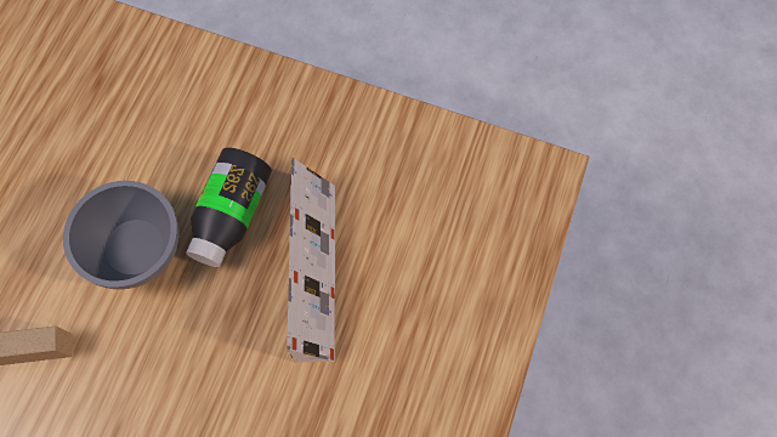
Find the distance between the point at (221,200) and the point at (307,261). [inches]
3.5
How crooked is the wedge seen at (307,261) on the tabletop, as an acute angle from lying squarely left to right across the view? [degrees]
89
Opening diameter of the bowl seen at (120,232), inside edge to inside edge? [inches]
3.2
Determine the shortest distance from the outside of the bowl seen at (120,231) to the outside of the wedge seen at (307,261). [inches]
3.7
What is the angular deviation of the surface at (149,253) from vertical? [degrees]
90
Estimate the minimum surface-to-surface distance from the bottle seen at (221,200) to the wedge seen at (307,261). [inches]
0.9
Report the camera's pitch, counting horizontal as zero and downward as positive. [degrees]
71
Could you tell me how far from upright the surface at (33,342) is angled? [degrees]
90
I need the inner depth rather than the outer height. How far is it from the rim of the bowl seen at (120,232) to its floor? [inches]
1.6
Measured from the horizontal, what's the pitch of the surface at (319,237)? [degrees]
63
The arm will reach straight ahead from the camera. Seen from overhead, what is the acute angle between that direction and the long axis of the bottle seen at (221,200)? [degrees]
14
